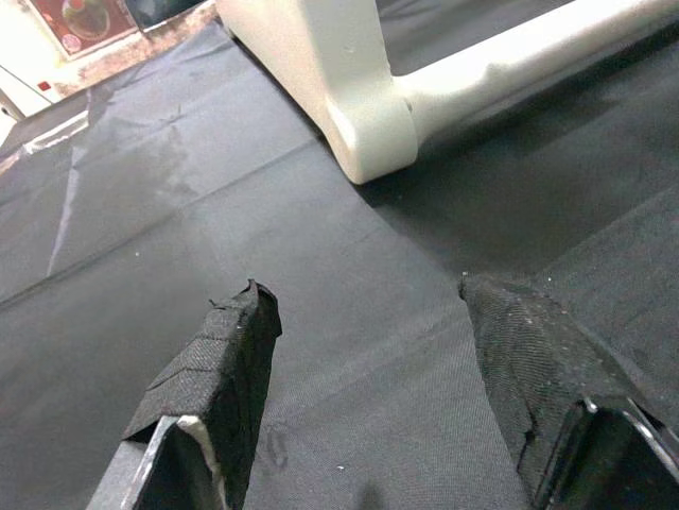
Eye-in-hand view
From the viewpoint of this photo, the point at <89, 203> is 394 mm away.
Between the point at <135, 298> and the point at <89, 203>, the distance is 178 mm.
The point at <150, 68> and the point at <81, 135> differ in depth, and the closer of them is the point at <81, 135>.
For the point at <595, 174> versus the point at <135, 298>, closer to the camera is the point at <595, 174>.
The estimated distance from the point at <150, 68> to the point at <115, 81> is 67 mm.
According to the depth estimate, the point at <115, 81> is 689 mm from the camera.
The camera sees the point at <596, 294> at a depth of 170 mm.
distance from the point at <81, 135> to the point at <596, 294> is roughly 608 mm
